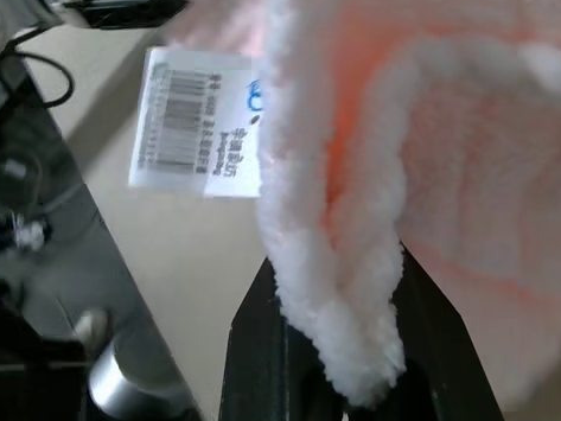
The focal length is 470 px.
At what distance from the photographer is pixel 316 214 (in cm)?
6.2

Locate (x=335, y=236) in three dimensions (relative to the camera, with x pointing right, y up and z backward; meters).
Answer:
(0.007, -0.003, -0.064)

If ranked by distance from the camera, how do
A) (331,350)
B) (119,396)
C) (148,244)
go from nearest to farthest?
(331,350), (148,244), (119,396)

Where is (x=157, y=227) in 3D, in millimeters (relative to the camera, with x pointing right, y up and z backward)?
(-75, -10, -287)

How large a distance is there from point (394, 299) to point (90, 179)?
33.6 cm

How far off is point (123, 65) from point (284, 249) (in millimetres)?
386

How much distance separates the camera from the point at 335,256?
0.208 feet

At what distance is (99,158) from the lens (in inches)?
14.23

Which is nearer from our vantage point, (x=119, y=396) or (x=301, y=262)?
(x=301, y=262)

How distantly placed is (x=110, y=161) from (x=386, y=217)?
0.323 m

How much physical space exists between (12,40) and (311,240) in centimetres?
39.2

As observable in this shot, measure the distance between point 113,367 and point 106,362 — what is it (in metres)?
0.013

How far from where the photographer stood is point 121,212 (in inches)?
12.55

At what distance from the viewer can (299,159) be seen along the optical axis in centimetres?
6.1

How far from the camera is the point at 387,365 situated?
59 mm

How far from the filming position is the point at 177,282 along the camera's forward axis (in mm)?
261

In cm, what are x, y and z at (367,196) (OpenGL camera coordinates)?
(1.2, 0.2, -6.3)

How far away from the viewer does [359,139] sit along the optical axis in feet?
0.212

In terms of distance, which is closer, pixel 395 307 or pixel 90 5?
pixel 395 307

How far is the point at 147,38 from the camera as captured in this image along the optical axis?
1.285 feet

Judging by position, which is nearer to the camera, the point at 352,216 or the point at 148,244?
the point at 352,216

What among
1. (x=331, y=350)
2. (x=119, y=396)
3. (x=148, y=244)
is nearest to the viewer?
(x=331, y=350)
